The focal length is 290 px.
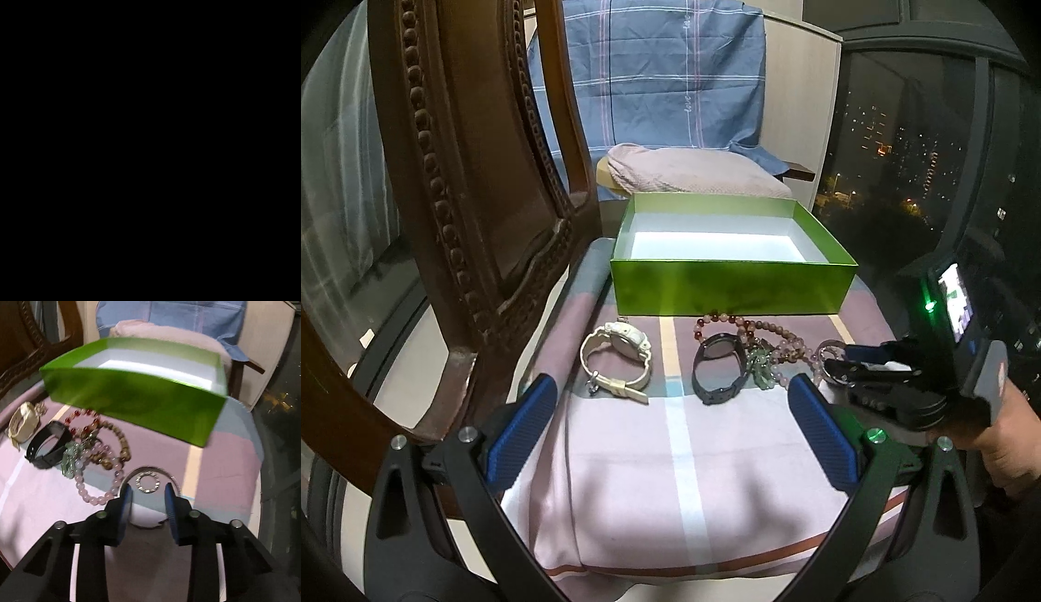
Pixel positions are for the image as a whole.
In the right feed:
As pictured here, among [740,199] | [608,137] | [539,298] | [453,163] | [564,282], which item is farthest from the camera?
[608,137]

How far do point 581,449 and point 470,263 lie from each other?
156 millimetres

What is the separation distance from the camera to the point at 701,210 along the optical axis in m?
0.443

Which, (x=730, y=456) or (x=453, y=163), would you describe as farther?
(x=730, y=456)

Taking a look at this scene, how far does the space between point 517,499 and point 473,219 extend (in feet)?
0.577

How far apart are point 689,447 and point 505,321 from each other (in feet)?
0.538

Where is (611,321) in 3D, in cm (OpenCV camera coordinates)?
(-6.4, 2.9, 30.4)

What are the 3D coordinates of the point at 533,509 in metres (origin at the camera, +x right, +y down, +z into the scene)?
(-0.095, 0.149, 0.137)

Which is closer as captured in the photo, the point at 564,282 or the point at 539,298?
the point at 539,298

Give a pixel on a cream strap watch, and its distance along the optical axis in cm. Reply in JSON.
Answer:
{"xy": [621, 357], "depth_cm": 26.6}

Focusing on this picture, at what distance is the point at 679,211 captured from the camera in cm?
44.3

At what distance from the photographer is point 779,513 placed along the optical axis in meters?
0.147

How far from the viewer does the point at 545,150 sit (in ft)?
0.761

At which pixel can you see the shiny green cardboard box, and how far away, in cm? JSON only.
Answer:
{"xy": [731, 288], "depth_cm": 28.9}

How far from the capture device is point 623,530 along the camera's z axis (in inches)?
5.55

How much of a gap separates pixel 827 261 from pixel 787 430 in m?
0.236

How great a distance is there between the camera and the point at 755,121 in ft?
3.051

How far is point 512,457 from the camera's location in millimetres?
66

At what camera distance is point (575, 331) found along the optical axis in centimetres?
24.6
